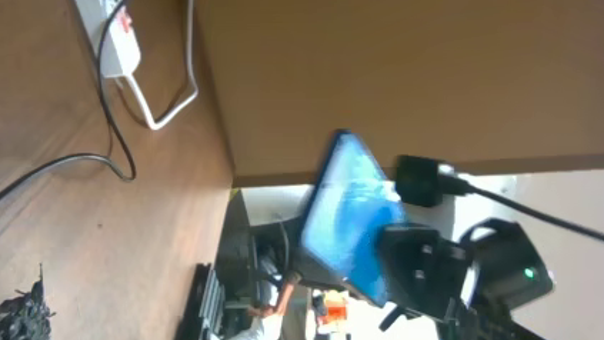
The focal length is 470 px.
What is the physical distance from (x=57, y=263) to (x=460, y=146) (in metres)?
0.82

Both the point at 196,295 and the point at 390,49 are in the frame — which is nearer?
the point at 196,295

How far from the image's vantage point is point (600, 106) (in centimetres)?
91.4

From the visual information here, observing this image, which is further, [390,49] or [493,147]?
[493,147]

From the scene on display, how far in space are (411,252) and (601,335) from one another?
3.21 meters

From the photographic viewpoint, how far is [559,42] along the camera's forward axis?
2.786 ft

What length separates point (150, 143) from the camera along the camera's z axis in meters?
0.57

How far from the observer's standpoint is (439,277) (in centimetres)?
37.5

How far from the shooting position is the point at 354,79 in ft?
2.95

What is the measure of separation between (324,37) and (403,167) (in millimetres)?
499

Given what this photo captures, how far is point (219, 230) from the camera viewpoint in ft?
2.73

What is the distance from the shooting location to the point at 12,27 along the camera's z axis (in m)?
0.33

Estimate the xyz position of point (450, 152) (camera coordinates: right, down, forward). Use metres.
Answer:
(0.302, -0.037, 0.982)

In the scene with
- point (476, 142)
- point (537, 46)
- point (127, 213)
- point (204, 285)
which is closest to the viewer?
point (127, 213)

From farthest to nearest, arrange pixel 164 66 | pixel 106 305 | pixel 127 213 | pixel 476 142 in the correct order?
pixel 476 142, pixel 164 66, pixel 127 213, pixel 106 305

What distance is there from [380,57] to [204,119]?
34.4cm

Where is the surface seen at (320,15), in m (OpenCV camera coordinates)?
(0.031, -0.277, 0.831)

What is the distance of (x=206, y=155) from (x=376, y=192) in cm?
52.4

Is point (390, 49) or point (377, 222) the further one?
point (390, 49)

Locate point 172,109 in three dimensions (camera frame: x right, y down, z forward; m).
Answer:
(-0.188, -0.087, 0.653)

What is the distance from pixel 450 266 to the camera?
15.03 inches

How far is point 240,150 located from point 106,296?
1.968 ft

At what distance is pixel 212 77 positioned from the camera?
89.7 centimetres
